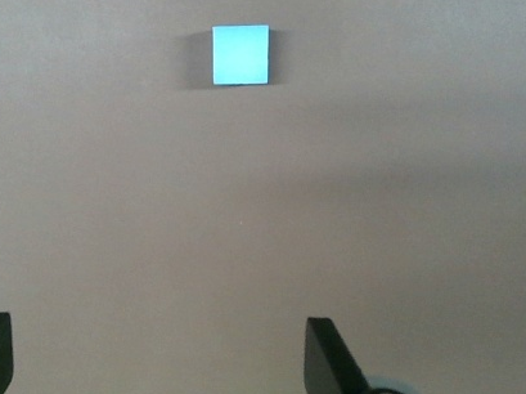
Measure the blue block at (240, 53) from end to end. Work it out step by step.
Physical span ≈ 6.1 cm
Edge pixels: (240, 26), (240, 84)
Span in the image = 84 − 26 = 58 px
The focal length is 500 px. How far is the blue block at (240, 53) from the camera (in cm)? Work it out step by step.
Depth = focal length × physical span / span in the image = 500 × 6.1 / 58 = 52.6 cm
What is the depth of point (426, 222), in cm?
61.4
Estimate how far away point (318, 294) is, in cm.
63.8
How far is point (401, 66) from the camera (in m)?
0.579
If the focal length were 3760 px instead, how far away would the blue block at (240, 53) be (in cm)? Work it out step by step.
Depth = focal length × physical span / span in the image = 3760 × 6.1 / 58 = 395.4 cm
